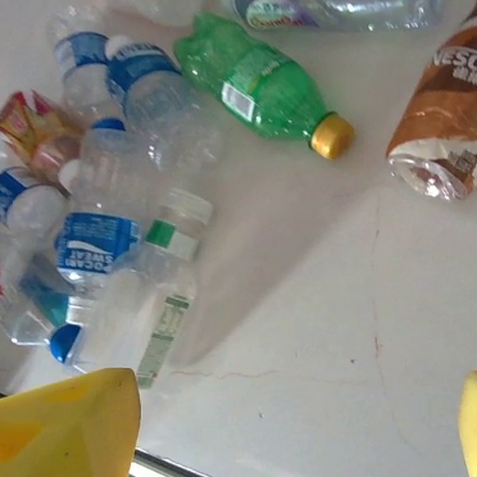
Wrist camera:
Query: If the brown Nescafe bottle at 455,112 started tipping sideways toward the green bottle at 257,86, which side of the brown Nescafe bottle at 455,112, right or left as the camera sees it, would need a brace?
Result: left
Query: Looking at a see-through print of this image from the printed side, is the brown Nescafe bottle at 455,112 to the left or right of the green bottle at 257,86?
Result: right
